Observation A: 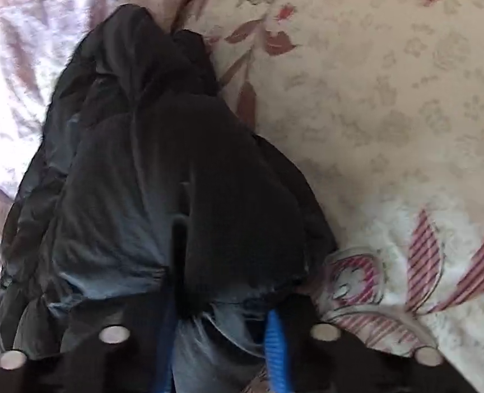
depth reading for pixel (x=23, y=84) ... 28 cm
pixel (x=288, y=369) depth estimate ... 7 cm
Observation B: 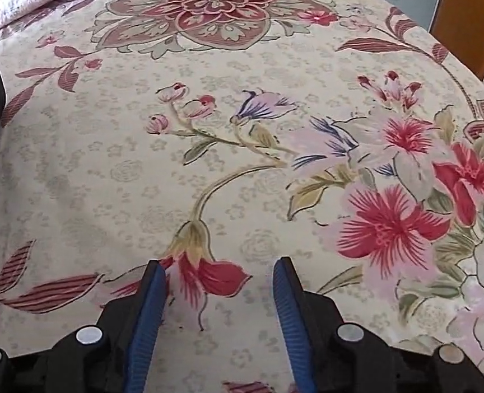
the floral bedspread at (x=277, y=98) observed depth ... 18 cm
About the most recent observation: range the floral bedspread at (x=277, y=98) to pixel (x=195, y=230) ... 9 cm
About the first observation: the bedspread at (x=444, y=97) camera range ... 9 cm
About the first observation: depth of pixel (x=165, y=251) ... 10 cm
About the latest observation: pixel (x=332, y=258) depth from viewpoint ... 13 cm
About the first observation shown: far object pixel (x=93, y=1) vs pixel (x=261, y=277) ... pixel (x=93, y=1)
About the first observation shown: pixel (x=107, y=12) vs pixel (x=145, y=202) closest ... pixel (x=145, y=202)
